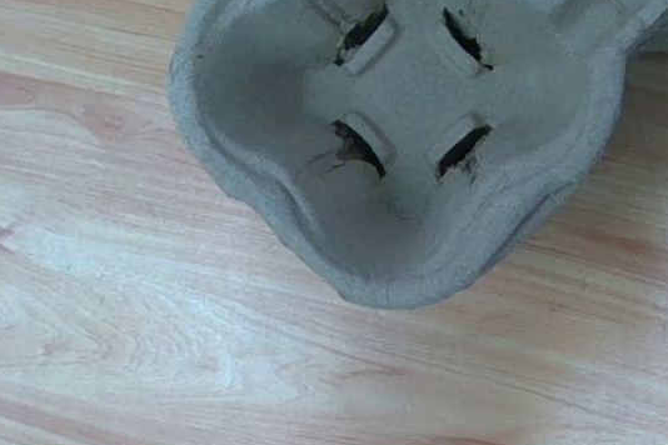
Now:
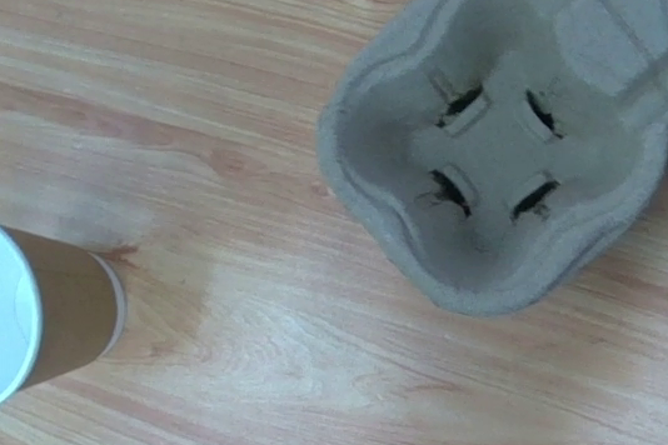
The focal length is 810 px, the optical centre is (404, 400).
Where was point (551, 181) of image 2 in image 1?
[481, 126]
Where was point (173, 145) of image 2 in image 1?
[37, 103]
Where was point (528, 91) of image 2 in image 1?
[445, 11]
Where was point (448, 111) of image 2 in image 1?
[345, 44]
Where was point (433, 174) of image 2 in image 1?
[334, 126]
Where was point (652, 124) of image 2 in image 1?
[601, 48]
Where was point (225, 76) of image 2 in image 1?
[89, 13]
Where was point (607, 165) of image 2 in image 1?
[549, 103]
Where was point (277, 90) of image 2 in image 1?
[152, 26]
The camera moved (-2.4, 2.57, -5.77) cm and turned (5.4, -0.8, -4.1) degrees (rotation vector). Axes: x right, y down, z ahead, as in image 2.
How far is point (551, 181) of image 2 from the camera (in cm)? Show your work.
Same point in image 1: (481, 126)
Lens distortion: small
With the camera's turn undone = (481, 126) rotated by (-5.4, 0.8, 4.1) degrees = (506, 215)
Disparity in x = 506 - 551 = -45 px
Pixels from centre = 506 - 404 = 102 px
Depth = (focal length × move right - pixels from centre × move ahead) / disparity = (810 × (-2.4) - 102 × (-5.77)) / (-45) = (-1944 - (-588.54)) / (-45) = -1355.46 / (-45) = 30.1 cm
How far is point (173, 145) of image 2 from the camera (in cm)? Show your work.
Same point in image 1: (37, 103)
Lens distortion: small
With the camera's turn undone = (37, 103) rotated by (-5.4, 0.8, 4.1) degrees = (80, 165)
Disparity in x = 80 - 173 = -93 px
Pixels from centre = 80 - 404 = -324 px
Depth = (focal length × move right - pixels from centre × move ahead) / disparity = (810 × (-2.4) - (-324) × (-5.77)) / (-93) = (-1944 - 1869.48) / (-93) = -3813.48 / (-93) = 41.0 cm
